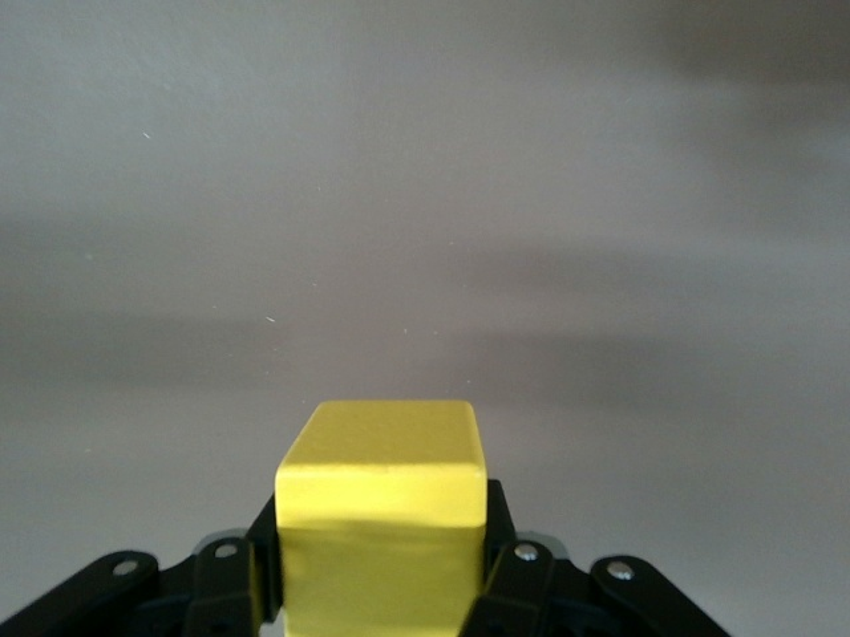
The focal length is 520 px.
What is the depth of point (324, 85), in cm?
33.4
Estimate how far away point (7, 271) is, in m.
0.364
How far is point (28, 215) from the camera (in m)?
0.353
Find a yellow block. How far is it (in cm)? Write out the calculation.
Location: (381, 478)
Edges: (278, 518), (485, 518)
Size in the image = 485 - 278 = 207 px
Actual size ≈ 5.3 cm
Depth = focal length * actual size / size in the image = 520 * 5.3 / 207 = 13.3 cm
